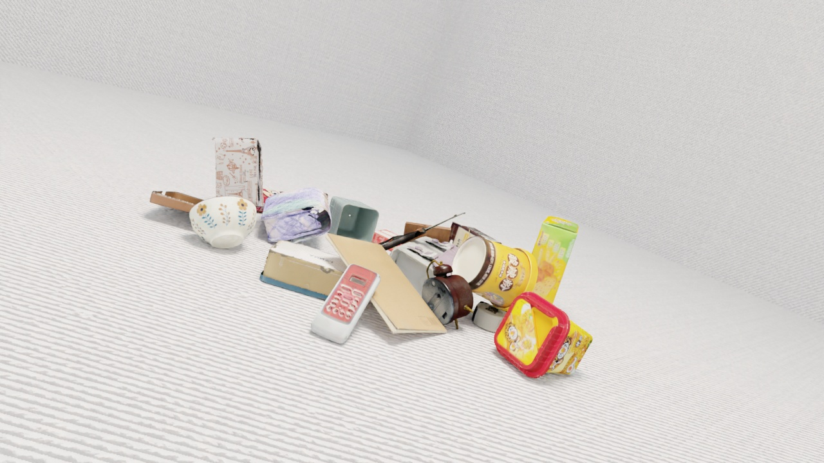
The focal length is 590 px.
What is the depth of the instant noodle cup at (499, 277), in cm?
105.8
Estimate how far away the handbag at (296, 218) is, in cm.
122.4
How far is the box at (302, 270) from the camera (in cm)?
98.5
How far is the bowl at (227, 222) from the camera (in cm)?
103.0
